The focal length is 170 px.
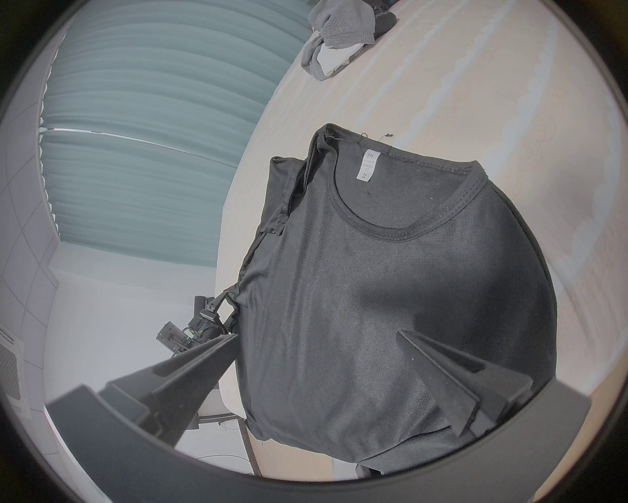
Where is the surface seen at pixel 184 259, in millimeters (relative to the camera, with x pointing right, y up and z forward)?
(-1836, -106, 2052)

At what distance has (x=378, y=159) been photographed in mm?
143

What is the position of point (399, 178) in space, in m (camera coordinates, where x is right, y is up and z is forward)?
(0.071, 0.060, 0.124)

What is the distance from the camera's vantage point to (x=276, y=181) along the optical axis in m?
0.252

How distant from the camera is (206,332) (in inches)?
13.50

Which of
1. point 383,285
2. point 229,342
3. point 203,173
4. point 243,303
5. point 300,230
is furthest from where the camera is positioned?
point 203,173

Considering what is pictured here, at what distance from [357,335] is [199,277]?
2.669 m

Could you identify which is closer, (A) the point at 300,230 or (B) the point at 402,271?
(B) the point at 402,271

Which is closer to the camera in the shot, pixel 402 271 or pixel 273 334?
pixel 402 271

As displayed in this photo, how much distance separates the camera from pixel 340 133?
180mm

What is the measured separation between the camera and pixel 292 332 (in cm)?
21.1

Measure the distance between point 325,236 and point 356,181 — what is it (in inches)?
2.64

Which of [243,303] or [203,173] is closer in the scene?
[243,303]

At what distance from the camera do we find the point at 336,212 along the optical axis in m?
0.179

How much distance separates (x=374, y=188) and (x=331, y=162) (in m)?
0.079

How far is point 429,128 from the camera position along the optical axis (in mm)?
105

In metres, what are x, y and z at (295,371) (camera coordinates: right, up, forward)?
(-0.024, -0.157, 0.194)

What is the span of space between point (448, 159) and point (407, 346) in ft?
0.421

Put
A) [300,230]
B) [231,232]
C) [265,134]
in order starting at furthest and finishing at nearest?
1. [231,232]
2. [265,134]
3. [300,230]

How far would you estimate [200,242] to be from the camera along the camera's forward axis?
6.445 ft

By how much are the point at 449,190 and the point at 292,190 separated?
0.622 feet

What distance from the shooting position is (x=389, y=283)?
12.2 centimetres

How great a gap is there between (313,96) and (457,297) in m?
0.433
